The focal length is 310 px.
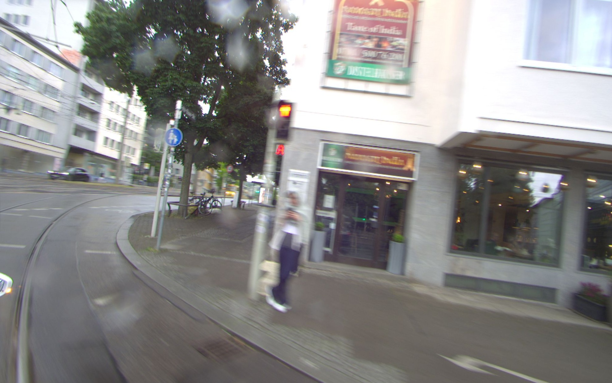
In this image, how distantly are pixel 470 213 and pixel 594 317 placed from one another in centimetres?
607

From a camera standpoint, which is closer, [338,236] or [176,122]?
[338,236]

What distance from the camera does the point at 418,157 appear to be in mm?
7391

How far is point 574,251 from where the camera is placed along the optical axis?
7066 mm

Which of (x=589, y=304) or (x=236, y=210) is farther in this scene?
(x=236, y=210)

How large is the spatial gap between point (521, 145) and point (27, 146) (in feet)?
160

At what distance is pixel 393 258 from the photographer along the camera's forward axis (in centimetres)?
751

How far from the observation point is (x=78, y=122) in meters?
43.3

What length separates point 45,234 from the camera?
732 centimetres

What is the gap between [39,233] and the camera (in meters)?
7.21

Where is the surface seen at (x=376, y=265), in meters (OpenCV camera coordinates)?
(1.70, 1.56, 7.79)

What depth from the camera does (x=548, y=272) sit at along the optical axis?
7.06 metres

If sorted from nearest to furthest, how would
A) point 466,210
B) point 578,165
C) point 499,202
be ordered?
point 578,165 → point 466,210 → point 499,202

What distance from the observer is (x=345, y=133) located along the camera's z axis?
296 inches

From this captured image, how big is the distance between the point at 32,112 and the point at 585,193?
4960 cm

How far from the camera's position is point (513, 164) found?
7266mm

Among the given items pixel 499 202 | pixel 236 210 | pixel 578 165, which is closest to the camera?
pixel 578 165

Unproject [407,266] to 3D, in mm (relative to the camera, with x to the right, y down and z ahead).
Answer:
(2311, 1481, 7251)

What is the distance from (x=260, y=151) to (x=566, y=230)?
19.4 metres

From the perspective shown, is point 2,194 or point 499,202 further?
point 499,202

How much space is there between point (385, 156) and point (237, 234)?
18.8ft

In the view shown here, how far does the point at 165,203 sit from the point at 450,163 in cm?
1862

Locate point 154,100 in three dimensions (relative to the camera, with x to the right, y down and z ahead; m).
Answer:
(-5.86, -3.68, 12.09)
